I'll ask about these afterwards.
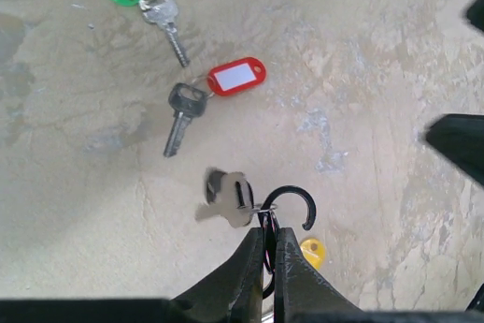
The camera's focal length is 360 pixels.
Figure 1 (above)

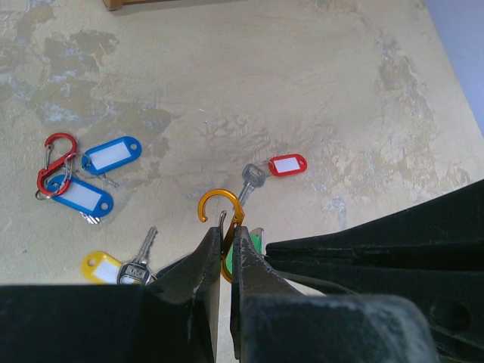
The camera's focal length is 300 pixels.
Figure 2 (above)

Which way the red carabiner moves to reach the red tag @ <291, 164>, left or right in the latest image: right.
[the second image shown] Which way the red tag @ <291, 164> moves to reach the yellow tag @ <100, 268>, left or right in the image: left.
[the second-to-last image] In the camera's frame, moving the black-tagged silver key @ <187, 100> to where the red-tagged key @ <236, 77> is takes 3 centimeters to the right, 2 centimeters up and 2 centimeters forward.
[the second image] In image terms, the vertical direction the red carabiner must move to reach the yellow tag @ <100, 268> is down.
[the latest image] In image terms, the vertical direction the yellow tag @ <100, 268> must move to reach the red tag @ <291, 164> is up.
